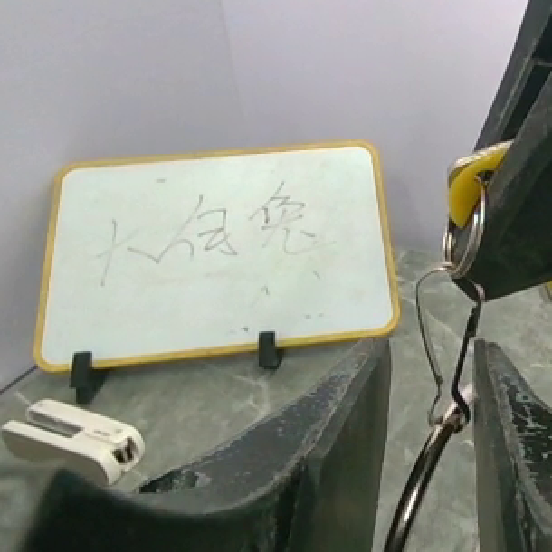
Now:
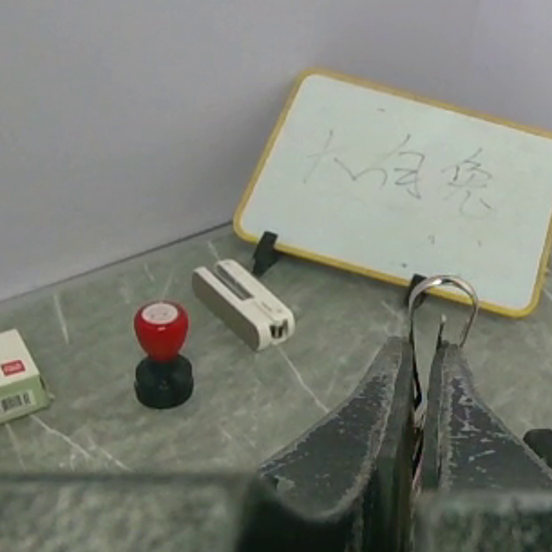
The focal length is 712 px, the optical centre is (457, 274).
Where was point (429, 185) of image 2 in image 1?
[242, 237]
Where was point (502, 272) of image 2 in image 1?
[352, 295]
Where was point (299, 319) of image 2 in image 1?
[148, 431]
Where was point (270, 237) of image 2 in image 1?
[83, 357]
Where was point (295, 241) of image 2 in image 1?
[115, 351]
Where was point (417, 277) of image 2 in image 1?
[265, 335]
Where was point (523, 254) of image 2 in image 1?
[367, 268]
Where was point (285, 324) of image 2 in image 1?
[130, 443]
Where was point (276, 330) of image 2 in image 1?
[122, 453]
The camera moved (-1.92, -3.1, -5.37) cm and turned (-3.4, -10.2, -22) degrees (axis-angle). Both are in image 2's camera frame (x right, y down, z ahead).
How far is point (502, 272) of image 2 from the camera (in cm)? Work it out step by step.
In image 1: (352, 295)
Lens distortion: small
Without the rotation = (352, 295) rotated by (3.4, 10.2, 22) degrees = (484, 237)
Disparity in y = 237 − 272 = -35 px
Pixels from centre = 237 − 274 = -37 px
Depth = (focal length × move down − pixels from centre × move ahead) / disparity = (712 × (-3.1) − (-37) × (-5.37)) / (-35) = (-2207.2 − 198.69) / (-35) = -2405.89 / (-35) = 68.7 cm
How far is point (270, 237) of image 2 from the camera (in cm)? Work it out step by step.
In image 1: (83, 357)
Lens distortion: small
Without the rotation = (83, 357) rotated by (3.4, 10.2, 22) degrees = (234, 198)
Disparity in y = 198 − 237 = -39 px
Pixels from centre = 198 − 274 = -76 px
Depth = (focal length × move down − pixels from centre × move ahead) / disparity = (712 × (-3.1) − (-76) × (-5.37)) / (-39) = (-2207.2 − 408.12) / (-39) = -2615.32 / (-39) = 67.1 cm
